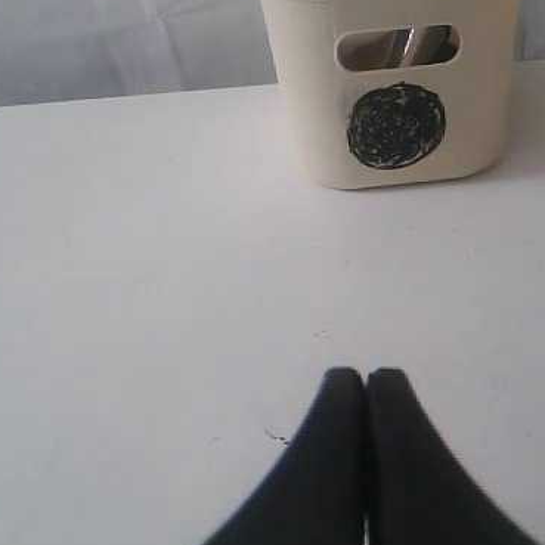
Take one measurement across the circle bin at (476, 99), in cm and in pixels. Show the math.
Real size ≈ 17.9 cm
Edge pixels: (274, 61), (515, 33)
Size in the image = √((515 - 274)² + (61 - 33)²) = 243 px
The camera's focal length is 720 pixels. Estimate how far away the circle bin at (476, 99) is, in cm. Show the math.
Distance from the camera = focal length · real size / size in the image = 720 · 17.9 / 243 = 53.0 cm
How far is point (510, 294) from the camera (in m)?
0.45
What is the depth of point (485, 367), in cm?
39.5
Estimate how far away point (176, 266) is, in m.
0.51
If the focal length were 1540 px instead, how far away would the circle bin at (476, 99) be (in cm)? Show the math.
Distance from the camera = focal length · real size / size in the image = 1540 · 17.9 / 243 = 113.4 cm
